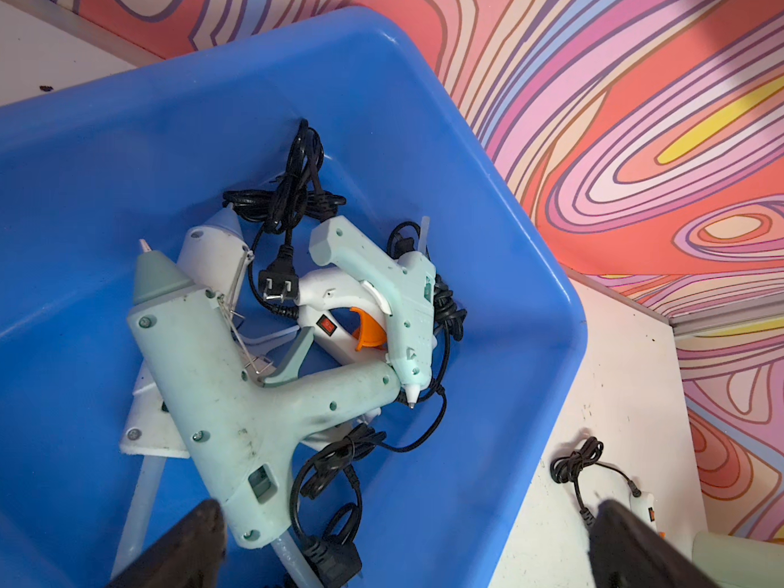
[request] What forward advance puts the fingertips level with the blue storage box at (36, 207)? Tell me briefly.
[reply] About 114 mm.
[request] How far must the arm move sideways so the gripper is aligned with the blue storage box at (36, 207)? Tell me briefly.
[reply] Estimate: 171 mm to the left.
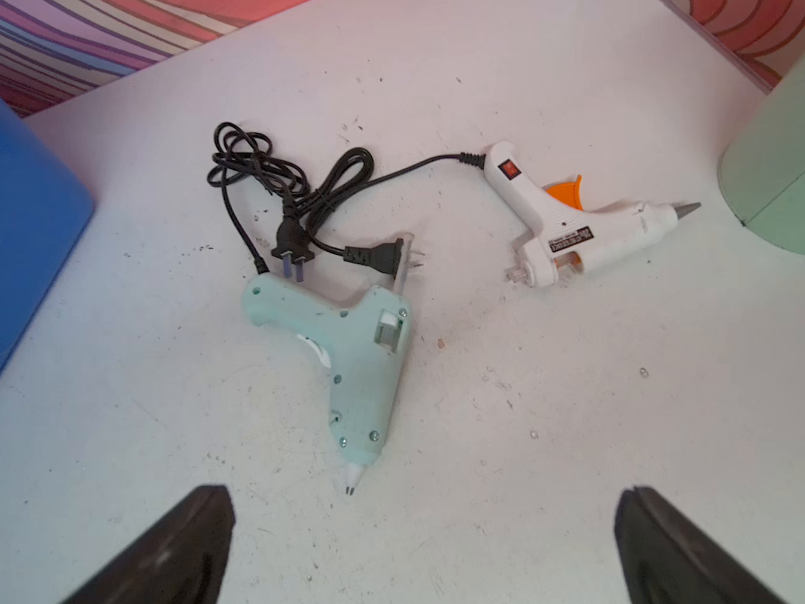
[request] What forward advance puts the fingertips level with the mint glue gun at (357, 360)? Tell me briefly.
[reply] About 141 mm.
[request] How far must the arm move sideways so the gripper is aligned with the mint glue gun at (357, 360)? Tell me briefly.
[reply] Estimate: 48 mm to the left.
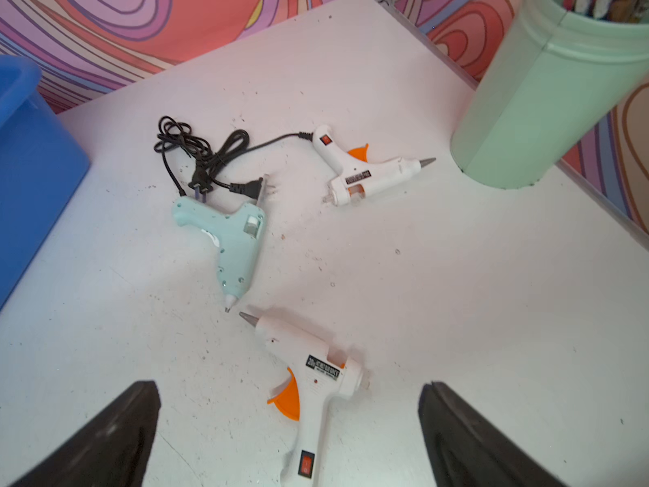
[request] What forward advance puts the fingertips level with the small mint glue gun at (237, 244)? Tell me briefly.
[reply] About 203 mm.
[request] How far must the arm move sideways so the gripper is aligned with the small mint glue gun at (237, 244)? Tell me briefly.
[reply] Estimate: 64 mm to the left.
